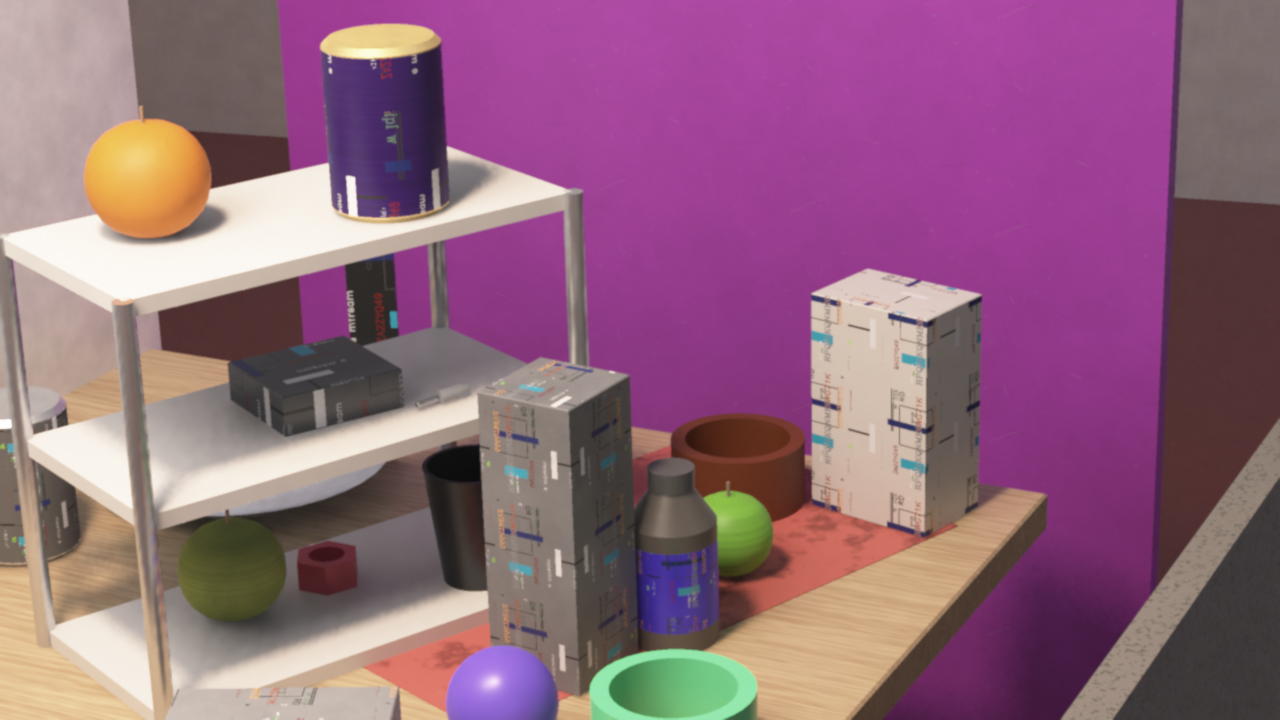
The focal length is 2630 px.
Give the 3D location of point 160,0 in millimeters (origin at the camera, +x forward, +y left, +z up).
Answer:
(5735, 1046, 785)

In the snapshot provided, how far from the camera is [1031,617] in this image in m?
2.228

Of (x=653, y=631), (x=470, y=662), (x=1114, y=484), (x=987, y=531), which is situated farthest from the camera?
(x=1114, y=484)

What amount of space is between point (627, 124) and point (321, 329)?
404 millimetres

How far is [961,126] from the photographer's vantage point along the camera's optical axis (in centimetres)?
211.1

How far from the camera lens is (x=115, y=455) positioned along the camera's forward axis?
1.632 metres

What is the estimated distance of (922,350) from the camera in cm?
178.4

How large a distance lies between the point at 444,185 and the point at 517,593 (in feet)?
0.844

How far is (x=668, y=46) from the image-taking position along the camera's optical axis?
2.208m

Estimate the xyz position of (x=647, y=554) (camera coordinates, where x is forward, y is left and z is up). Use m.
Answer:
(1.654, -0.005, -0.122)

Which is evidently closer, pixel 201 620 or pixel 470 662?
pixel 470 662

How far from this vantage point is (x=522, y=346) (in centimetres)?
237.6

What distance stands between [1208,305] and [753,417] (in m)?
2.783

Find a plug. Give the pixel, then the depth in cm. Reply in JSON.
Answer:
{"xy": [446, 395], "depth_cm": 169.6}

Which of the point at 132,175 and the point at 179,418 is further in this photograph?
the point at 179,418

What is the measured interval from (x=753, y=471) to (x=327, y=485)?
32.3cm

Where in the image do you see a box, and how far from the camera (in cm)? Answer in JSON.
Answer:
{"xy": [315, 385], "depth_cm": 166.1}

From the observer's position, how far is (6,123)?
6.675 ft

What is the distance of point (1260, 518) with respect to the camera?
1332 millimetres
